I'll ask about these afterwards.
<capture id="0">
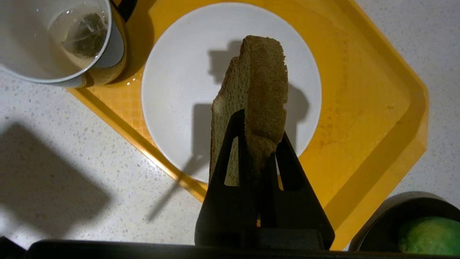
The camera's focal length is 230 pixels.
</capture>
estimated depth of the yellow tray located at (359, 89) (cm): 30.3
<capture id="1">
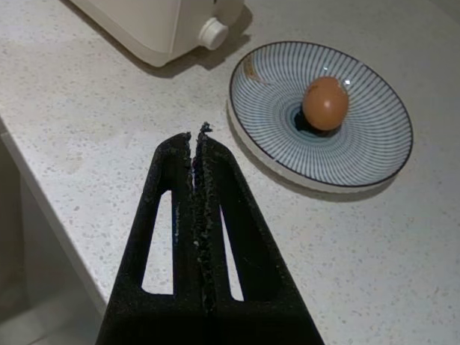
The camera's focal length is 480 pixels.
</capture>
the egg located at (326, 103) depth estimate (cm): 46.8
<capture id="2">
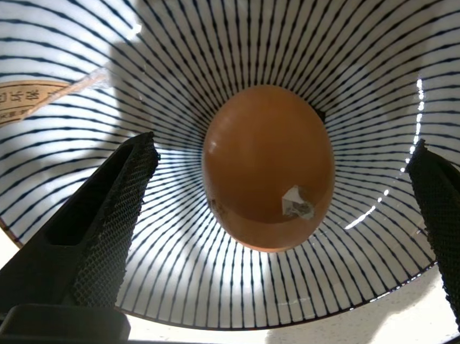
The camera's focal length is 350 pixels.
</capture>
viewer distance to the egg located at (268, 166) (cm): 9.7
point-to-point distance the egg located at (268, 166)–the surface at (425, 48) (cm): 7.0
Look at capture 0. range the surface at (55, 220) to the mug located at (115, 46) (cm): 21.5
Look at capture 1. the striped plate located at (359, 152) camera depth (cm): 49.2
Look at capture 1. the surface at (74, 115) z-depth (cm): 43.3
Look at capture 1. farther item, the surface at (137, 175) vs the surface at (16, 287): surface at (16, 287)
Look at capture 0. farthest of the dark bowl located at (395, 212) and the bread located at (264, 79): dark bowl
